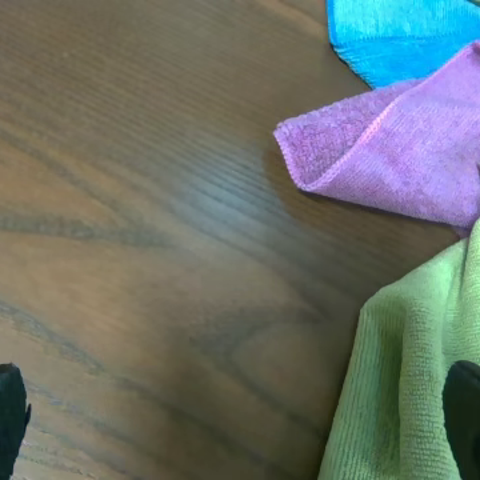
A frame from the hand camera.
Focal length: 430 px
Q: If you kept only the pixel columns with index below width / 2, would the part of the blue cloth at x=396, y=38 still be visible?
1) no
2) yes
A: 1
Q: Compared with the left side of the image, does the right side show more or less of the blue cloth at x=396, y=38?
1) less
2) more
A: 2
